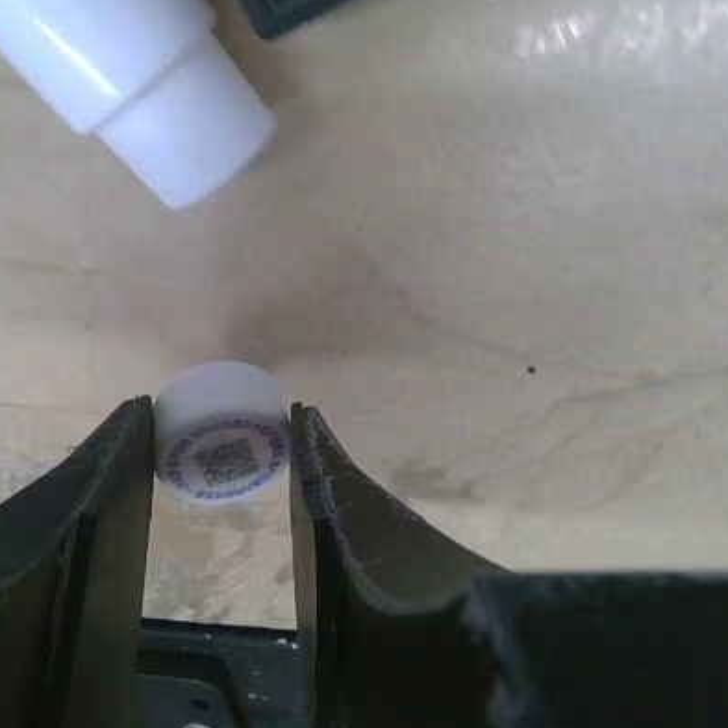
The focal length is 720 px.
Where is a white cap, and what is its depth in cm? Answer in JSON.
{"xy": [197, 125], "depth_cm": 11.5}
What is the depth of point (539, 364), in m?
0.16
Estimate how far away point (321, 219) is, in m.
0.15
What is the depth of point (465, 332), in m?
0.16
